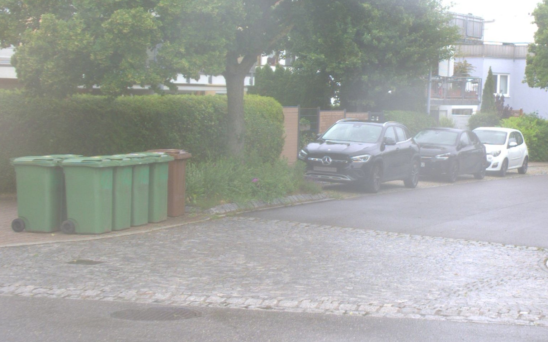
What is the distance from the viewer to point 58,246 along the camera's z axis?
51.8ft

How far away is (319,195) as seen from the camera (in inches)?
955

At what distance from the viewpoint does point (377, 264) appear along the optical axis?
1502 cm

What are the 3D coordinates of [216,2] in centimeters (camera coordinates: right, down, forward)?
(-89, -258, 1894)

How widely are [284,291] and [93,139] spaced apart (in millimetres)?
12040

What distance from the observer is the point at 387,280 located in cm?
1337

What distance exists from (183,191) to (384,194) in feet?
27.7

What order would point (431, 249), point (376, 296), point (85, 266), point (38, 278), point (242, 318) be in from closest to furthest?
point (242, 318) → point (376, 296) → point (38, 278) → point (85, 266) → point (431, 249)

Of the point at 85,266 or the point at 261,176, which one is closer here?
the point at 85,266

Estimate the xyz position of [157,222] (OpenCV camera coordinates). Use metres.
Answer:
(-1.78, 0.79, 18.71)

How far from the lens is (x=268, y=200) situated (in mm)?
21832

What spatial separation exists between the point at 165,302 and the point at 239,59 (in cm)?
1127

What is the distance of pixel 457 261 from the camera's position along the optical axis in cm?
1584

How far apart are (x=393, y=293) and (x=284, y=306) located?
1.56 metres

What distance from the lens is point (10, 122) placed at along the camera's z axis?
22.0 m

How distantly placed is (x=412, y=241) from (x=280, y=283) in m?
5.59

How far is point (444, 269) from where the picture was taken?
15.0m

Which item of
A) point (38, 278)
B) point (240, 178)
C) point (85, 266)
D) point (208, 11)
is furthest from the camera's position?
point (240, 178)

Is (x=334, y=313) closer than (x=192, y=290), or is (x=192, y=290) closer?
(x=334, y=313)

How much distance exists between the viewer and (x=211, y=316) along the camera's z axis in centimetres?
1083

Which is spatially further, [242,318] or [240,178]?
[240,178]

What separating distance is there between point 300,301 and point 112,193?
20.8ft

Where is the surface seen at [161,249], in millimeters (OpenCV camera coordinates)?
(-1441, 1001, 15849)
